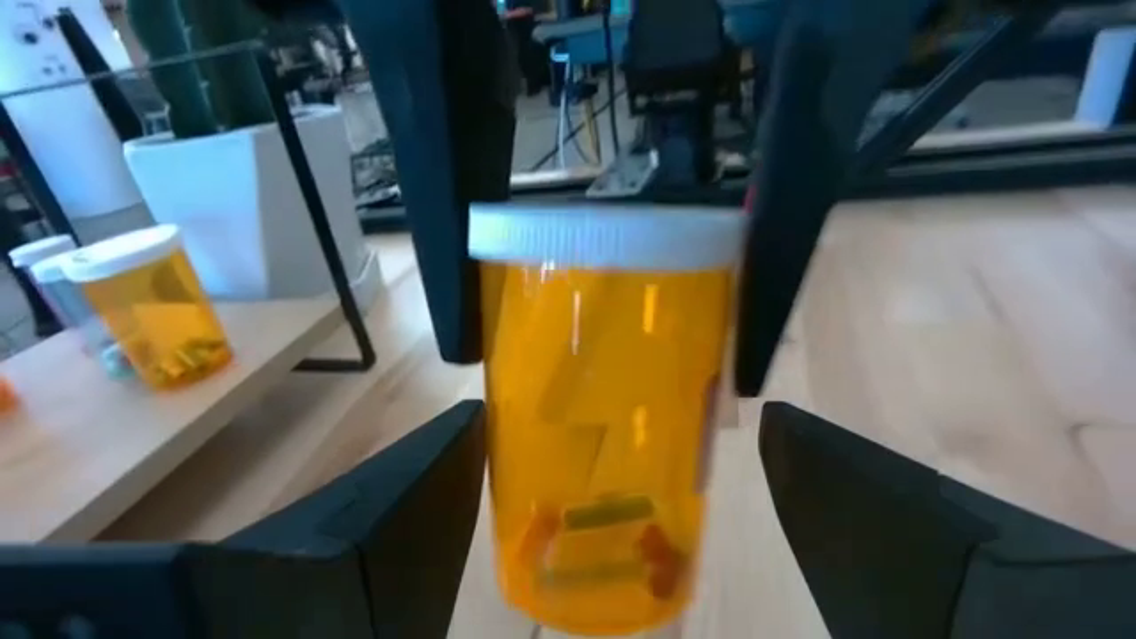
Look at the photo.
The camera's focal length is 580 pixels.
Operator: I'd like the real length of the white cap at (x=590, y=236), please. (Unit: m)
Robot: 0.040 meters
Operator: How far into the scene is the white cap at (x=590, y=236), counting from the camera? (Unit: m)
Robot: 0.077 meters
